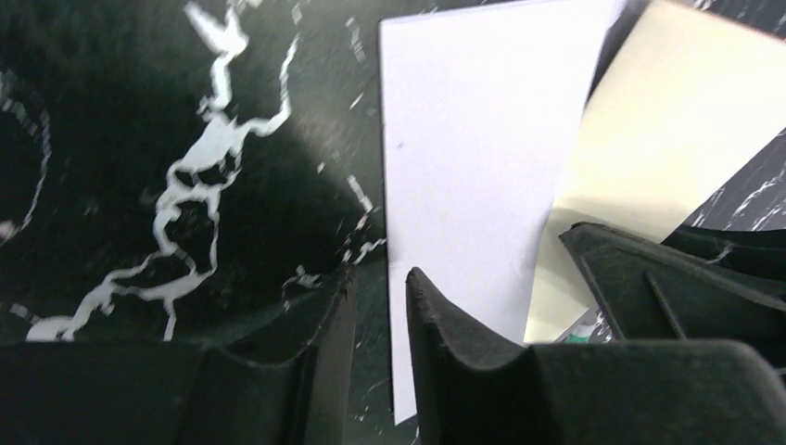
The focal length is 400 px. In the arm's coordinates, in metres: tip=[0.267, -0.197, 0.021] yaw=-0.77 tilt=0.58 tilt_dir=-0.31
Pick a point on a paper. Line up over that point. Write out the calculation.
Paper: at (686, 111)
Going straight down, the gripper lands at: (370, 263)
Gap right in the image ≈ 0.120 m
Gap up in the image ≈ 0.050 m
Image right, in the arm's axes = (cos(yaw), sin(yaw)) = (cos(-0.77), sin(-0.77)) = (0.718, -0.696)
Image up, in the arm's axes = (-sin(yaw), cos(yaw)) = (0.696, 0.718)
Move = gap right × image right + gap up × image up = 0.120 × (0.718, -0.696) + 0.050 × (0.696, 0.718) = (0.121, -0.048) m
New position = tip + move = (0.267, -0.197) + (0.121, -0.048) = (0.388, -0.245) m
Length of the move = √(0.121² + (-0.048)²) = 0.130 m
Lined up to begin with (within 0.02 m)? 0.130 ≥ 0.02, so no
